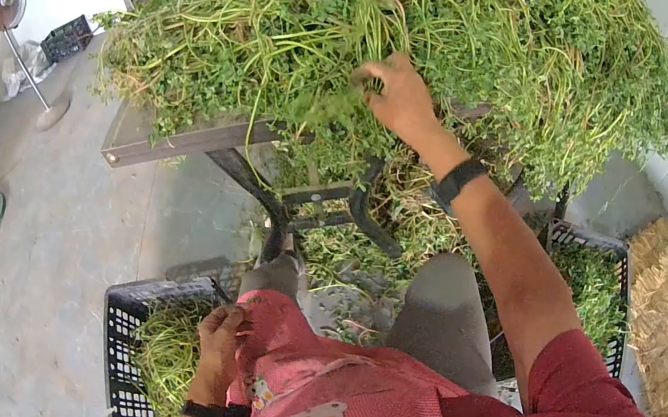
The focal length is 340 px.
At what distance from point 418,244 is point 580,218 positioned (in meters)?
0.818

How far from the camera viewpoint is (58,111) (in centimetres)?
176.9

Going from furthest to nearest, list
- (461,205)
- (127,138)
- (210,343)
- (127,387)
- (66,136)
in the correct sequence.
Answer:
(66,136) → (127,387) → (127,138) → (210,343) → (461,205)

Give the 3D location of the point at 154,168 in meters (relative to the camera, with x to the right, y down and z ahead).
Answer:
(-0.805, -0.163, 1.372)

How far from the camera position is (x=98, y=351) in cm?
92.4

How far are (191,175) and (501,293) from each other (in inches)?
51.33

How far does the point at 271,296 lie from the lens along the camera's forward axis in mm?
588

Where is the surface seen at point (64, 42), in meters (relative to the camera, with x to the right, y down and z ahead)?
(-2.754, -1.581, 2.322)

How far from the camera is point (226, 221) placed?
1221 mm

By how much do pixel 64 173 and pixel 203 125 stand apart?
1481mm

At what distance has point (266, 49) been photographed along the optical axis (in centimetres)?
42.9

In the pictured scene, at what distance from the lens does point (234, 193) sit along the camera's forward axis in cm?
130.8

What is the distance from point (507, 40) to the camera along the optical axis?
470mm

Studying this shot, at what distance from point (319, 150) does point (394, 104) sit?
0.413 meters

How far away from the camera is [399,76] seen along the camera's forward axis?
0.369 meters

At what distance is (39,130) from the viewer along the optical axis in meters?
1.607

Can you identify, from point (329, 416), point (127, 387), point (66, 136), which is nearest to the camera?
point (329, 416)

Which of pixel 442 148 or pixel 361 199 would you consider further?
pixel 361 199

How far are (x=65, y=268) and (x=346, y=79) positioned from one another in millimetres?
1400

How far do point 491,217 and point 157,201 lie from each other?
1.307 metres

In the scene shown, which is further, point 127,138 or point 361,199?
point 361,199

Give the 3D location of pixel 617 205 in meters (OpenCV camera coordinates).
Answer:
(1.187, 0.030, 1.062)
